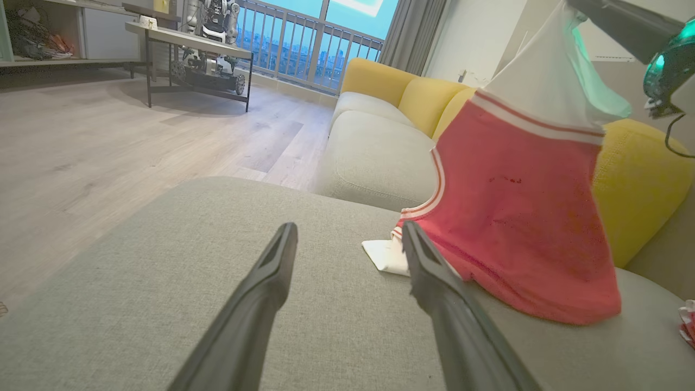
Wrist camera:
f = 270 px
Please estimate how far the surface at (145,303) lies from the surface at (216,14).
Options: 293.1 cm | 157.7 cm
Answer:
293.1 cm
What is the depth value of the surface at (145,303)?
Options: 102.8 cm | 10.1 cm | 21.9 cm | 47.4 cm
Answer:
21.9 cm
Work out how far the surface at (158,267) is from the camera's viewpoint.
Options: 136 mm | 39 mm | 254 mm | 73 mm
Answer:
254 mm
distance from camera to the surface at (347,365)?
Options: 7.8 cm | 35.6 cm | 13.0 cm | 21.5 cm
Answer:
21.5 cm
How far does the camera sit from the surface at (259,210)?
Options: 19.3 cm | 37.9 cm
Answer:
37.9 cm
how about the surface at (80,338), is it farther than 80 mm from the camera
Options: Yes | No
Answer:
Yes
